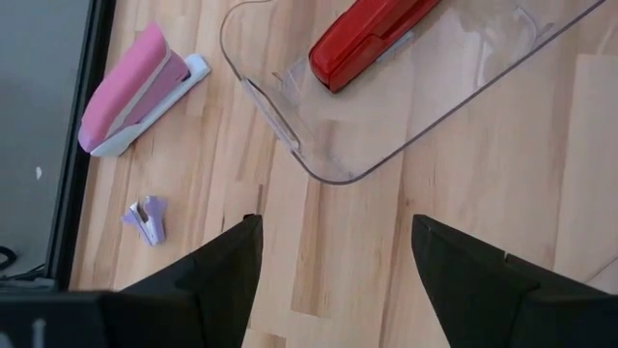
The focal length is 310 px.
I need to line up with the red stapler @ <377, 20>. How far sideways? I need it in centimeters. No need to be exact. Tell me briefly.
5 centimeters right, approximately.
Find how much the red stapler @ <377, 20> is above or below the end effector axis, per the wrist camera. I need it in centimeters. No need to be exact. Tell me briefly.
9 centimeters up.
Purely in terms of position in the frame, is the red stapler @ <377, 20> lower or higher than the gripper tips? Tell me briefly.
The red stapler @ <377, 20> is higher in the frame.
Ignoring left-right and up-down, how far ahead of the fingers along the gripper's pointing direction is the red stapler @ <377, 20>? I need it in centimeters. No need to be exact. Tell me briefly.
The red stapler @ <377, 20>: 20 centimeters.
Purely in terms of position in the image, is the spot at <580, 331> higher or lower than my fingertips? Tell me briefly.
In the image, the spot at <580, 331> appears lower than the fingertips.
